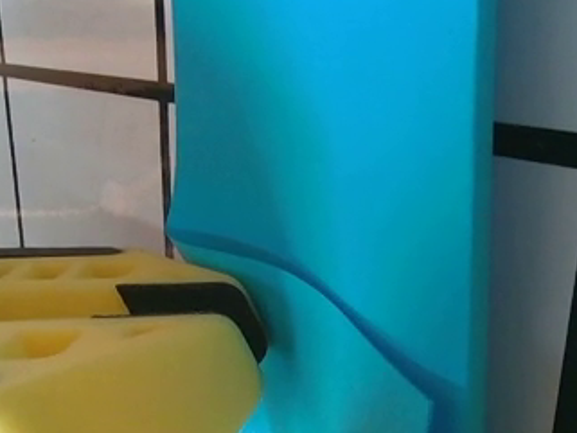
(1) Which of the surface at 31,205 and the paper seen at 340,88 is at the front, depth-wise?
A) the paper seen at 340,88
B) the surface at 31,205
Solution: A
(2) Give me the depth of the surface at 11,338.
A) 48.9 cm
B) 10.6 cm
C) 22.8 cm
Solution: B
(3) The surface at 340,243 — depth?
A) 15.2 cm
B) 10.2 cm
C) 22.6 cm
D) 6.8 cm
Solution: B
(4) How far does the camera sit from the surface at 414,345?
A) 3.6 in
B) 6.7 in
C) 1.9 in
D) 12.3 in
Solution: A
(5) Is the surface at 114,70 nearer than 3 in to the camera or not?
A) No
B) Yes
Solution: A
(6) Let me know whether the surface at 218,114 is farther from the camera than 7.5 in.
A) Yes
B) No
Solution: B
